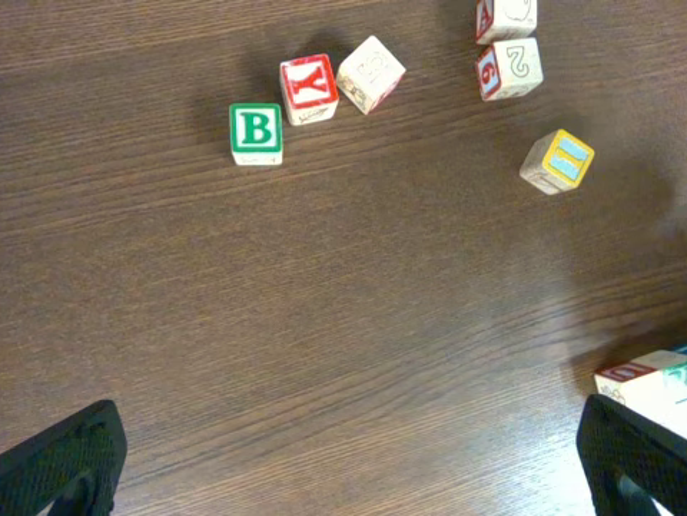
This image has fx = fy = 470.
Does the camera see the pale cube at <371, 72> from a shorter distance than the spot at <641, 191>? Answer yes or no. yes
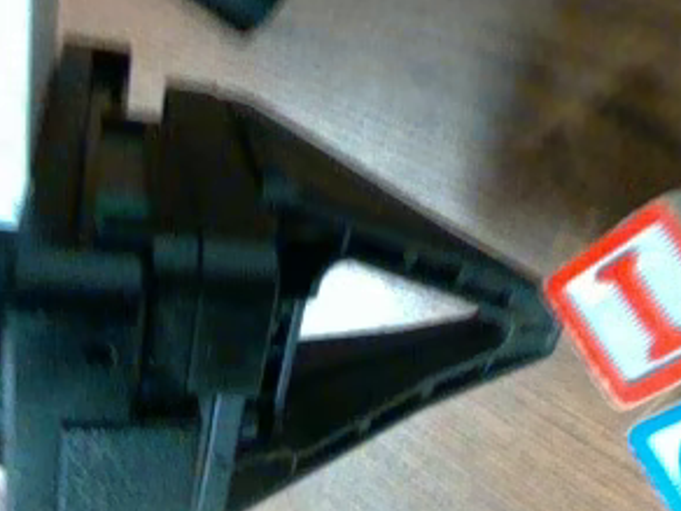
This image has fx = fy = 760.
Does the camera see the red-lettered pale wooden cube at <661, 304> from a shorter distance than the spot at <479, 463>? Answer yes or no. yes
